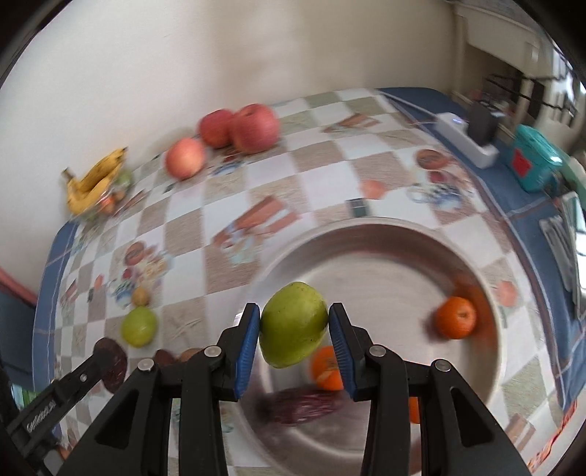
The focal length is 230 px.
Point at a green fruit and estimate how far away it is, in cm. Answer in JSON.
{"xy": [293, 323], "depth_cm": 10.7}
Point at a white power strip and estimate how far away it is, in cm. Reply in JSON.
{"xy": [468, 135], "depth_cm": 22.2}
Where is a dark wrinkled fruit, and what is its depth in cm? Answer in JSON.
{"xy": [303, 405], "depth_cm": 13.2}
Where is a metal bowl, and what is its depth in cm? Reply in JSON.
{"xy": [385, 238], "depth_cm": 18.8}
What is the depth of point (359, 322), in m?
0.18
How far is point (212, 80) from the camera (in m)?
0.32
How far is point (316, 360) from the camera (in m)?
0.15
